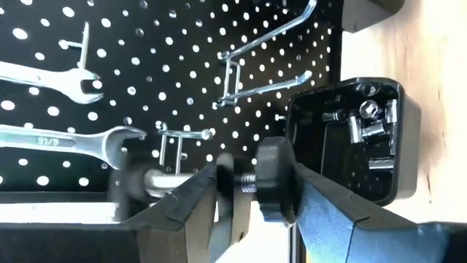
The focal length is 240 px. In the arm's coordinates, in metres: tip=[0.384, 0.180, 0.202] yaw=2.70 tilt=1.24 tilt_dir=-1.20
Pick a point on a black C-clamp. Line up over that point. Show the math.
Black C-clamp: at (263, 182)
Going straight down, the gripper lands at: (256, 174)
Gap right in the image ≈ 0.016 m
Gap up in the image ≈ -0.006 m
Image right, in the arm's axes = (cos(yaw), sin(yaw)) = (cos(2.70), sin(2.70)) = (-0.904, 0.427)
Image up, in the arm's axes = (-sin(yaw), cos(yaw)) = (-0.427, -0.904)
Move = gap right · image right + gap up · image up = 0.016 · (-0.904, 0.427) + (-0.006) · (-0.427, -0.904) = (-0.012, 0.012) m
Target = tip + move = (0.384, 0.180) + (-0.012, 0.012) = (0.372, 0.192) m
Length of the move = √((-0.012)² + 0.012²) = 0.017 m
Lined up already (within 0.02 m)? 0.017 < 0.02, so yes
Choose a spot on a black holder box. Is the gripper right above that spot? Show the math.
Black holder box: at (350, 139)
Going straight down, the gripper lands at: (256, 174)
Gap right in the image ≈ -0.054 m, after correcting for the viewing angle (in raw pixels, the point is right of the landing spot)
Gap up in the image ≈ 0.055 m
Image right, in the arm's axes = (cos(yaw), sin(yaw)) = (cos(2.70), sin(2.70)) = (-0.904, 0.427)
Image up, in the arm's axes = (-sin(yaw), cos(yaw)) = (-0.427, -0.904)
Move = gap right · image right + gap up · image up = -0.054 · (-0.904, 0.427) + 0.055 · (-0.427, -0.904) = (0.025, -0.073) m
Target = tip + move = (0.384, 0.180) + (0.025, -0.073) = (0.409, 0.107) m
Length of the move = √(0.025² + (-0.073)²) = 0.077 m
Lined up (within 0.02 m)? 0.077 ≥ 0.02, so no
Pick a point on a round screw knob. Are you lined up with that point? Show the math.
Round screw knob: at (276, 175)
Going straight down, the gripper lands at: (256, 174)
Gap right in the image ≈ 0.020 m
Gap up in the image ≈ -0.004 m
Image right, in the arm's axes = (cos(yaw), sin(yaw)) = (cos(2.70), sin(2.70)) = (-0.904, 0.427)
Image up, in the arm's axes = (-sin(yaw), cos(yaw)) = (-0.427, -0.904)
Move = gap right · image right + gap up · image up = 0.020 · (-0.904, 0.427) + (-0.004) · (-0.427, -0.904) = (-0.016, 0.012) m
Target = tip + move = (0.384, 0.180) + (-0.016, 0.012) = (0.368, 0.192) m
Length of the move = √((-0.016)² + 0.012²) = 0.02000 m
Lined up (within 0.02 m)? 0.02000 ≥ 0.02, so no
